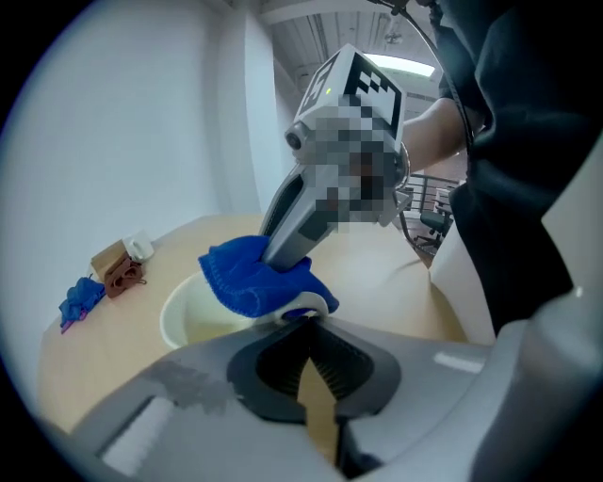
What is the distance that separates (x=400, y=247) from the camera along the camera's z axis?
0.932 ft

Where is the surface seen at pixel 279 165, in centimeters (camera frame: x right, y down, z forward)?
(-21.8, -70.2, 118.6)

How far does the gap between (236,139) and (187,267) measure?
0.92 metres

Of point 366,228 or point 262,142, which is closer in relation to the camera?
point 366,228

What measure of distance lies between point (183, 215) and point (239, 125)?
0.68 metres

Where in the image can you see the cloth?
[247,280]

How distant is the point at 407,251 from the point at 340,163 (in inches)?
10.90

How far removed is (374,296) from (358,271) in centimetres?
5.8

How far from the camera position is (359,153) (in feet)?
0.27

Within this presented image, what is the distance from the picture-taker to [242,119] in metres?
0.71

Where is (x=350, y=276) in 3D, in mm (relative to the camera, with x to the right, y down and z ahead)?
(77, 56, 225)

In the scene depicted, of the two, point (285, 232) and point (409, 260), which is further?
point (409, 260)

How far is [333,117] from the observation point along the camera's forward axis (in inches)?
3.17

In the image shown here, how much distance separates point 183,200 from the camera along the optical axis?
62.6 cm

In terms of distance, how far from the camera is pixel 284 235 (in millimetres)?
101

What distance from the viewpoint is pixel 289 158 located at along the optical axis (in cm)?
192.5

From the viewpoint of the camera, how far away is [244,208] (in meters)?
1.01

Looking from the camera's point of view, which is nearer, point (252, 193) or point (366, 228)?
point (366, 228)
